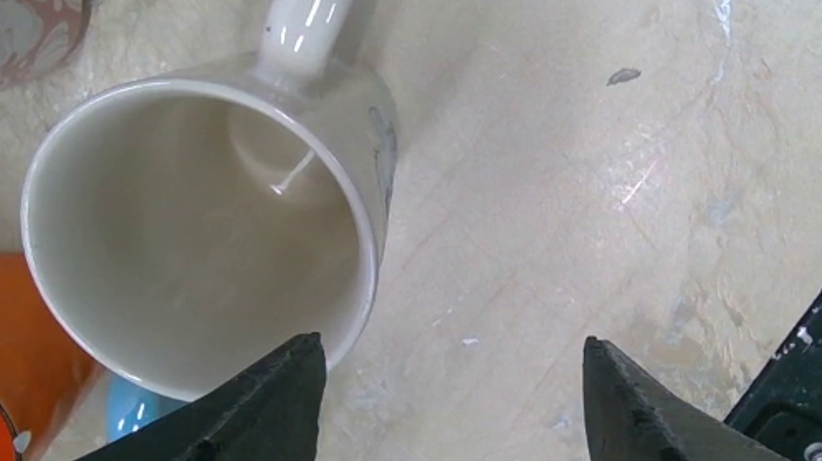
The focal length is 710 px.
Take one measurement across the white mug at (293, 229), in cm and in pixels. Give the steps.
Physical span ≈ 7.7 cm
Endpoints: (176, 73), (365, 324)
Span in pixels = √((365 - 176)² + (324 - 73)²) = 314 px
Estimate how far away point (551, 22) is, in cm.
29.6
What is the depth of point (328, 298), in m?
0.221
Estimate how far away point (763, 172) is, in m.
0.323
